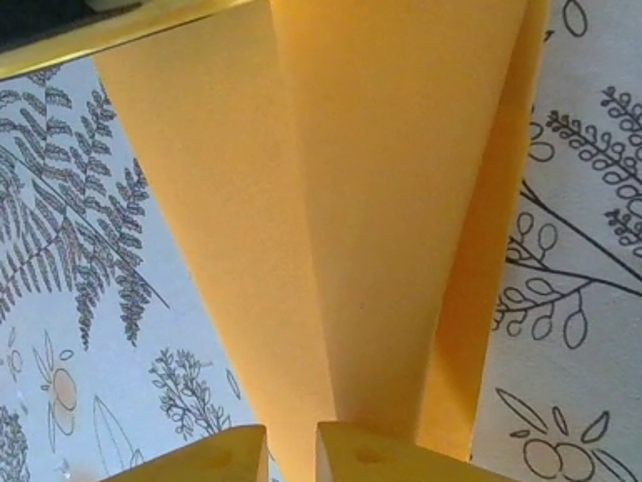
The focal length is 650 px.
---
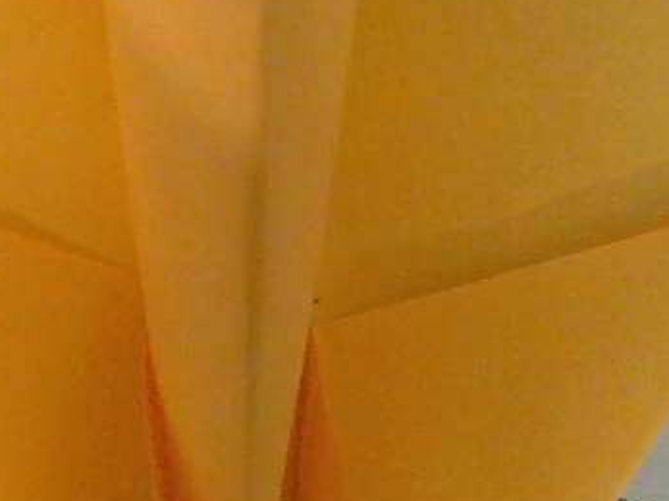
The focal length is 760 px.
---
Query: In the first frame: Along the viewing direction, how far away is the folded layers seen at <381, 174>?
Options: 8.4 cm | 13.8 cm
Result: 8.4 cm
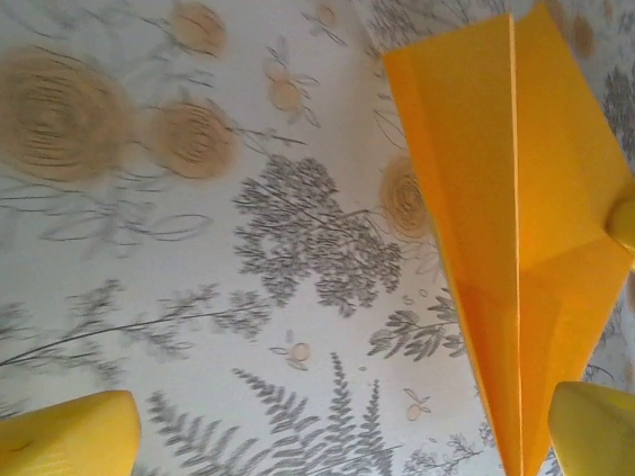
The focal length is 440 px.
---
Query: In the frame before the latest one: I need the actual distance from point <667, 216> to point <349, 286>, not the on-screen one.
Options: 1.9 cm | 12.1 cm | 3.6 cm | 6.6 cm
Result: 3.6 cm
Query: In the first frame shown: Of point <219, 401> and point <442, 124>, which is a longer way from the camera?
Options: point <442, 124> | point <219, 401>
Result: point <219, 401>
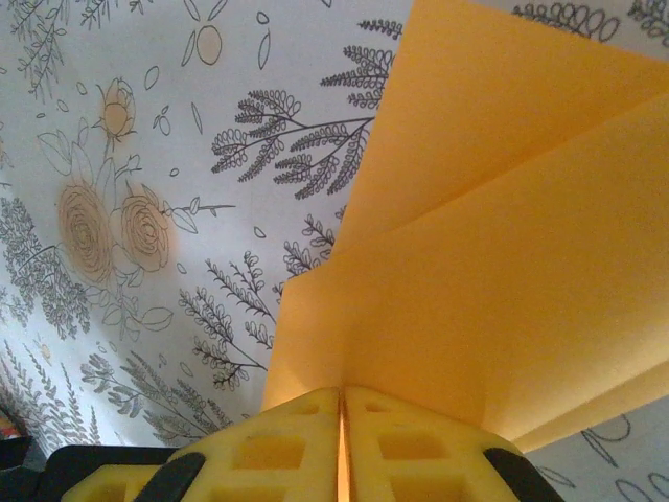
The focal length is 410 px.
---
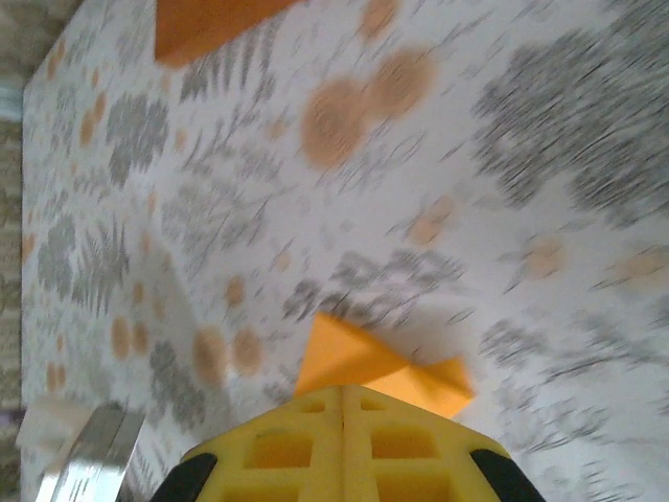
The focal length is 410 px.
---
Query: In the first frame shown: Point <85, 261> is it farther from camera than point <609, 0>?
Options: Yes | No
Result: Yes
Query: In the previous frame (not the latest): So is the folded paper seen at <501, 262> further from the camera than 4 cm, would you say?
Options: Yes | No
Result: Yes
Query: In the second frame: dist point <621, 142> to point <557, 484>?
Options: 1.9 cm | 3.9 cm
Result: 3.9 cm
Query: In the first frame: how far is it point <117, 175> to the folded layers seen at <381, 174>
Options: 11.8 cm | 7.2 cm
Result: 7.2 cm
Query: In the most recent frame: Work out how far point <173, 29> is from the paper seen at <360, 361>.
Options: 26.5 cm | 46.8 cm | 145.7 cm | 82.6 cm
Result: 26.5 cm
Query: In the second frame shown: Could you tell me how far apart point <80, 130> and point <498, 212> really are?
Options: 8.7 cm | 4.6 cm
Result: 4.6 cm
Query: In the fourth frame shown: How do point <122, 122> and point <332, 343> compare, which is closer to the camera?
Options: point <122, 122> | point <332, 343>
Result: point <332, 343>
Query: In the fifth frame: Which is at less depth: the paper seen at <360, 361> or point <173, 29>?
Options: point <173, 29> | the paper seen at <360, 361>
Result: the paper seen at <360, 361>
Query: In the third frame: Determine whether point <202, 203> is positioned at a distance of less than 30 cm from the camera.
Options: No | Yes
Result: Yes
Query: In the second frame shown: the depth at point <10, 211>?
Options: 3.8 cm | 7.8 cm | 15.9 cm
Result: 7.8 cm
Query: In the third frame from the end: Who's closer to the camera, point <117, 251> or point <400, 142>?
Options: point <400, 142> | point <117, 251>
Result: point <117, 251>
